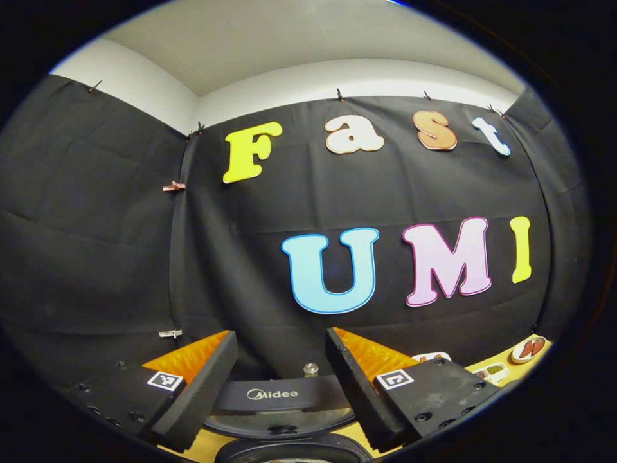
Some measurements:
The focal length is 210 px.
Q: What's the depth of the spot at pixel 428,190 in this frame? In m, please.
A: Depth: 0.587m.
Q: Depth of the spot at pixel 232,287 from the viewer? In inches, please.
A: The depth is 26.7in.
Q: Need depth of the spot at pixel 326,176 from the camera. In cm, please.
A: Roughly 72.4cm.
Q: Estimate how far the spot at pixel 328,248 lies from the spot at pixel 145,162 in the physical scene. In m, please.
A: My estimate is 0.895m.
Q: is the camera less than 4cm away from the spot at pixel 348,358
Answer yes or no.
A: No
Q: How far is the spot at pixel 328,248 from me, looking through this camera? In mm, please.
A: That's 654mm.
